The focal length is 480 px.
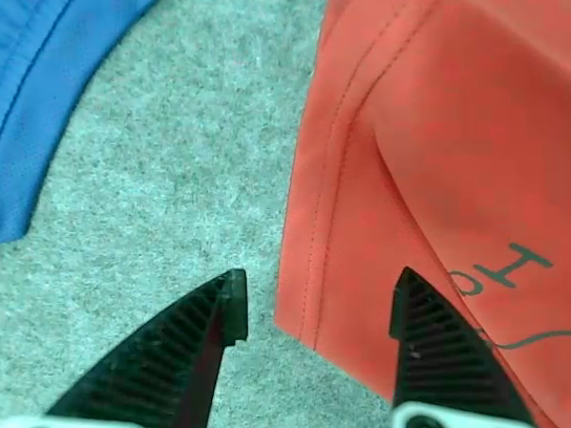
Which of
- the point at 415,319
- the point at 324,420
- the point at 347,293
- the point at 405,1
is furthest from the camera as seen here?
the point at 324,420

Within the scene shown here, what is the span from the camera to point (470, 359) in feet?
0.307

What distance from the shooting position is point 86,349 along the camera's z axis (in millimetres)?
195

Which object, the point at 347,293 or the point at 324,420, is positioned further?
the point at 324,420

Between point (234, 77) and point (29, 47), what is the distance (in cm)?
6.3

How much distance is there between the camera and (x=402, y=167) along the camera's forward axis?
6.25 inches

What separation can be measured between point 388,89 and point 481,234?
6.1 cm

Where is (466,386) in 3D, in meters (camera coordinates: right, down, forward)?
(0.032, 0.030, 0.087)

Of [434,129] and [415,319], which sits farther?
[434,129]

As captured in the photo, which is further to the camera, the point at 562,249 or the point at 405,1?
the point at 562,249

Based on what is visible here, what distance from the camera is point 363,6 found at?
0.139m

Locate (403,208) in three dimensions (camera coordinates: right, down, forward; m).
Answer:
(0.041, -0.002, 0.166)

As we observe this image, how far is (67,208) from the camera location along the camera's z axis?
0.169 m

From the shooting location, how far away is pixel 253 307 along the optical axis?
0.619 ft

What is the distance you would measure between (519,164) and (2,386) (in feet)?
0.723

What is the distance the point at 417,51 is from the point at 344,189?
0.049 metres

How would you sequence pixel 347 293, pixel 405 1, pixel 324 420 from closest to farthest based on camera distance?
1. pixel 405 1
2. pixel 347 293
3. pixel 324 420

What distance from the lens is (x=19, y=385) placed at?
202mm

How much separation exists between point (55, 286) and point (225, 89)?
4.01 inches

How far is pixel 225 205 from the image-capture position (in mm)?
171

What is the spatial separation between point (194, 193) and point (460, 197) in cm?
9.1

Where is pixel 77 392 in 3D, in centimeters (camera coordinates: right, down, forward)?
(-3.7, 3.2, 8.4)

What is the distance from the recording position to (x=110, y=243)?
175 mm
